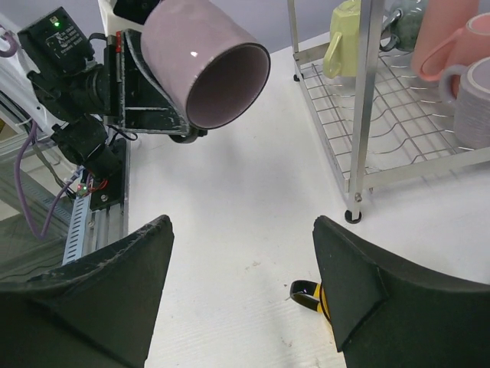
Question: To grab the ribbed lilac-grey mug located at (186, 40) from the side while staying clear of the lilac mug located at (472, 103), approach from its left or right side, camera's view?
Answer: left

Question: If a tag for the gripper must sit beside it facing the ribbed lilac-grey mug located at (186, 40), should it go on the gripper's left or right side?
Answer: left

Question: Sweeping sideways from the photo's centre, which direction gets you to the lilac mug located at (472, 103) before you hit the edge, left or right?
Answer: right

